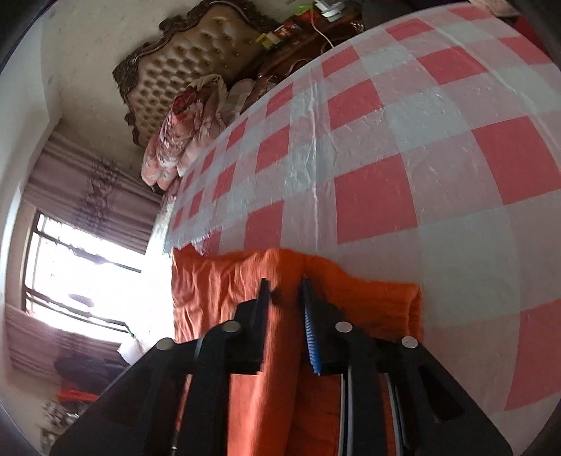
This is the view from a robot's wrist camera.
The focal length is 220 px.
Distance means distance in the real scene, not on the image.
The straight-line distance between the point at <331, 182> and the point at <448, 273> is 11 centimetres.
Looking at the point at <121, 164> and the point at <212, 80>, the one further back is the point at <121, 164>.
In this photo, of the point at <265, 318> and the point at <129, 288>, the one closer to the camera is the point at <265, 318>.
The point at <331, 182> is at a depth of 17 centimetres.
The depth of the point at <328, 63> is 23 centimetres.
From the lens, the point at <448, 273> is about 9 centimetres away.
